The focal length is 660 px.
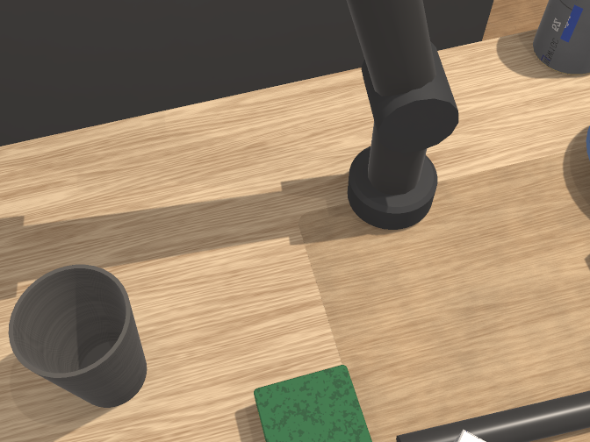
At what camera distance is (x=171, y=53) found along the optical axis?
963 mm

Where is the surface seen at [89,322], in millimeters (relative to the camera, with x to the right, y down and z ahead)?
(-160, 79, 506)

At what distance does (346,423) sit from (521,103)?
0.380 m

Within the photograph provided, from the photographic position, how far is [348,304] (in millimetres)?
553

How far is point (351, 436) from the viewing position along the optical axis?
462 mm

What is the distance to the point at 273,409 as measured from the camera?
0.472 meters

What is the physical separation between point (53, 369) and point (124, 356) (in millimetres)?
69

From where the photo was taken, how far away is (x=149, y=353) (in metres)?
0.533

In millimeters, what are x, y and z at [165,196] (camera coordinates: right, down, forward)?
(-122, -24, 615)

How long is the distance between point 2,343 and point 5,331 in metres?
0.010

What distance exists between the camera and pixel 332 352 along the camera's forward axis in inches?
20.93

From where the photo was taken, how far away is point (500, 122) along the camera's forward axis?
0.653 m

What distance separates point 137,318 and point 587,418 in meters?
0.355

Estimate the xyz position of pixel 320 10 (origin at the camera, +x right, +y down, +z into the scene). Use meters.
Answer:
(0.037, -0.311, 0.970)

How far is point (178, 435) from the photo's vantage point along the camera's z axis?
0.498m

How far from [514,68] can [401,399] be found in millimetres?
376

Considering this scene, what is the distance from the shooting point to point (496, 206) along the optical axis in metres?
0.601
